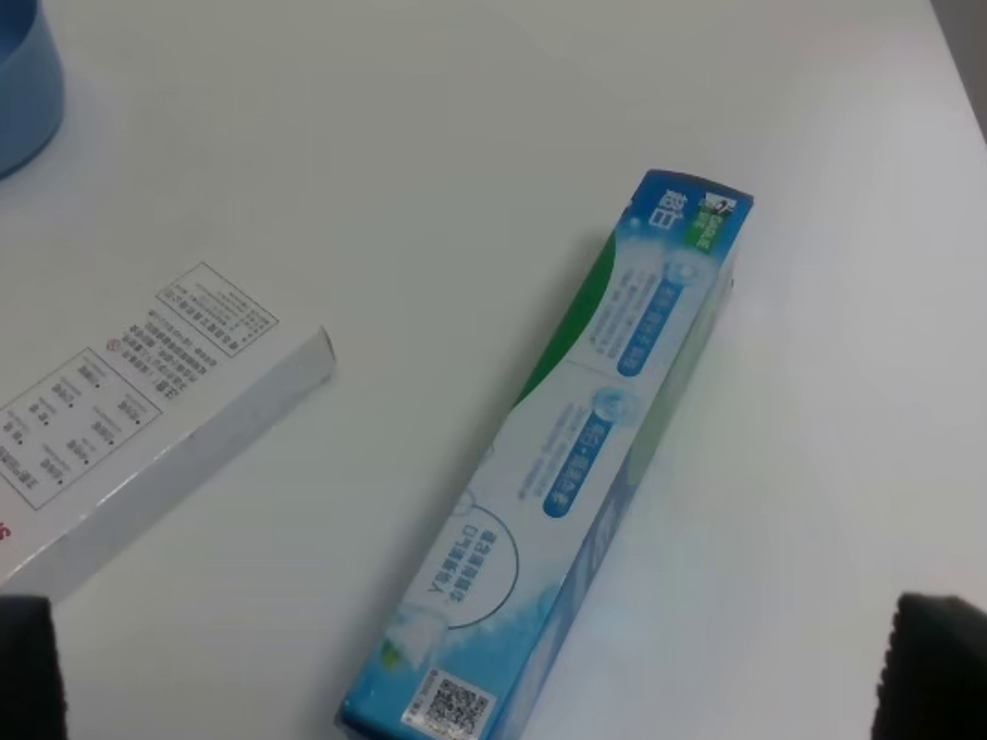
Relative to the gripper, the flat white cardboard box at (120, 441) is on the left.
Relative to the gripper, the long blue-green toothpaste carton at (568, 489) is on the right.
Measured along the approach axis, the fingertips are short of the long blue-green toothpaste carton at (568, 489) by 147 mm.
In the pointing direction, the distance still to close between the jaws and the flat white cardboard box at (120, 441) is 198 mm.
